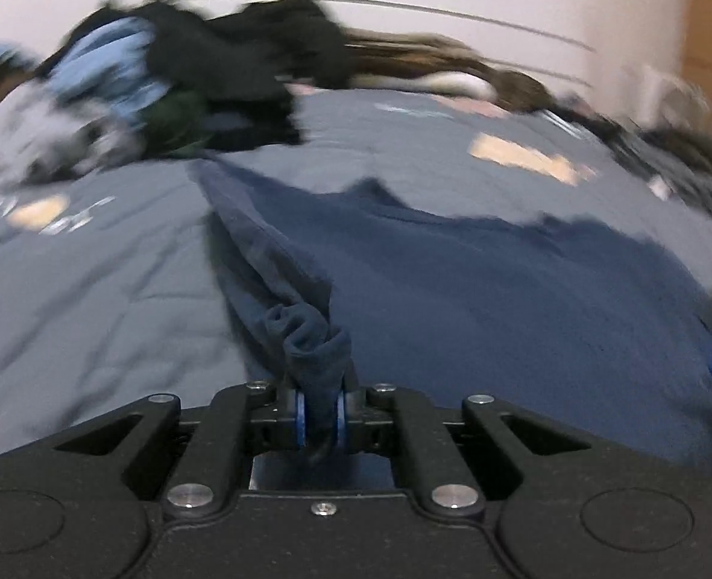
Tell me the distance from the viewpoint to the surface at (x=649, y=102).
143.3 centimeters
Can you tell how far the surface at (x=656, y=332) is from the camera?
28.7 centimeters
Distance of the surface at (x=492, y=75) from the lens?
138.7 centimeters
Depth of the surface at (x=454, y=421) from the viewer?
9.4 centimeters
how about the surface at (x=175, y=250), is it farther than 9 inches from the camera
Yes
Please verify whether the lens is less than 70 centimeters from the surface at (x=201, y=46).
Yes
